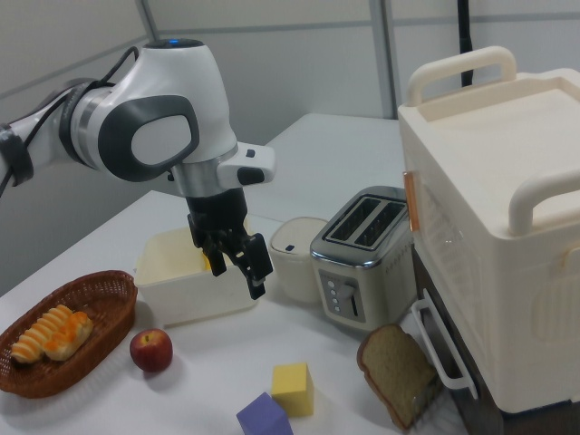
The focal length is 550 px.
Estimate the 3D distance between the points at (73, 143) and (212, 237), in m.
0.222
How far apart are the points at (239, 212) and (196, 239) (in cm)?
12.4
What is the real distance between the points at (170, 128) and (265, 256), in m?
0.218
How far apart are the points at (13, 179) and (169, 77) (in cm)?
20.6
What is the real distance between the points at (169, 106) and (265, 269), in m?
0.251
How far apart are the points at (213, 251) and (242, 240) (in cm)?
10.6
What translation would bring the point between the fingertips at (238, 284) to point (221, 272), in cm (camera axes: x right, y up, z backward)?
-2.9, 1.4, -3.0
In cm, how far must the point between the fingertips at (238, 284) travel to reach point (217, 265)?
4.7
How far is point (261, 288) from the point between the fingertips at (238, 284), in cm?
5.9
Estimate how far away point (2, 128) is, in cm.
60.2
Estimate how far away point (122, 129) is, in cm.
55.8
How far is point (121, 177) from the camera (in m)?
0.588
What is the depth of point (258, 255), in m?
0.707
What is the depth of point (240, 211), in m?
0.711
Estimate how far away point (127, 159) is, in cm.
56.9
